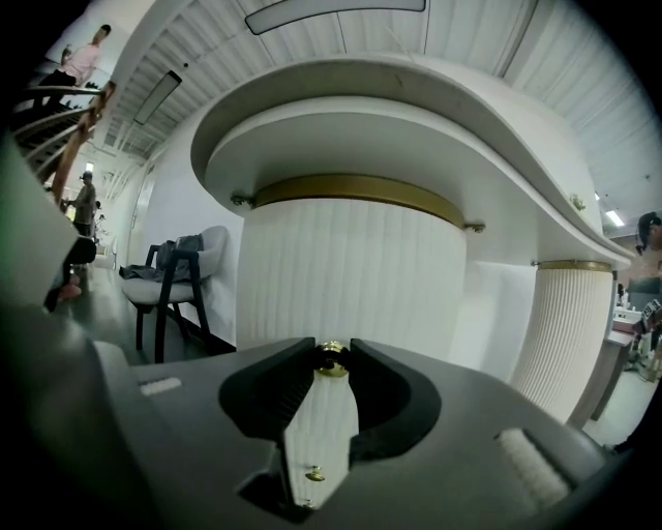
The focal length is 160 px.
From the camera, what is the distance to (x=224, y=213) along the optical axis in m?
0.806

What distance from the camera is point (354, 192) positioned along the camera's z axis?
115 mm

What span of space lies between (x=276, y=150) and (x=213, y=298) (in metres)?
1.033

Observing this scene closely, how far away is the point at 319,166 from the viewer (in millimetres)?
113

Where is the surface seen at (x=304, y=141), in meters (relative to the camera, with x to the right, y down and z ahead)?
(-0.019, -0.075, 0.081)

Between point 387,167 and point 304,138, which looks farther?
point 387,167

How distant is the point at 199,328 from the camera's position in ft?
2.632

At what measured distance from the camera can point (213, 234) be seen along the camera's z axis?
777 mm

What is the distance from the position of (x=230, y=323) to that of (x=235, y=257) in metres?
0.384

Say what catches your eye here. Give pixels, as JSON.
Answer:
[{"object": "brass drawer knob", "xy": [331, 365]}]

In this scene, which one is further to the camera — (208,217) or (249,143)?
(208,217)

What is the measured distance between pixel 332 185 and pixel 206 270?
29.27 inches

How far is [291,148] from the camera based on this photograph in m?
0.088

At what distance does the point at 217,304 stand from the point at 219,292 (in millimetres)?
81

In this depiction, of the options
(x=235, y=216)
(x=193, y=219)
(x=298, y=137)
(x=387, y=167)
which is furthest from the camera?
(x=193, y=219)

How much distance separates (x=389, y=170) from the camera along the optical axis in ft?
0.364

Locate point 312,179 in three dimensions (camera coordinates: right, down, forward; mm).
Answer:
(-18, -68, 118)

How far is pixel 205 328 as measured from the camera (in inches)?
22.19
